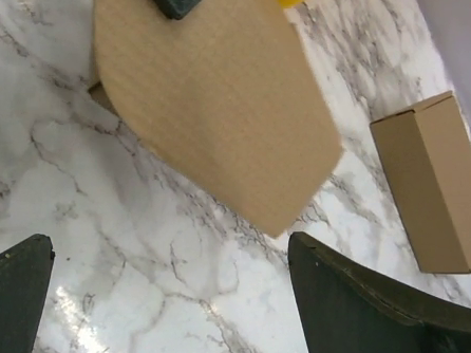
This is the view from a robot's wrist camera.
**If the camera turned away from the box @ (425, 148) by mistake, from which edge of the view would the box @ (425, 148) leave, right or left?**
right

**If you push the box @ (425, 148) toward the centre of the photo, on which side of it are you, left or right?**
right

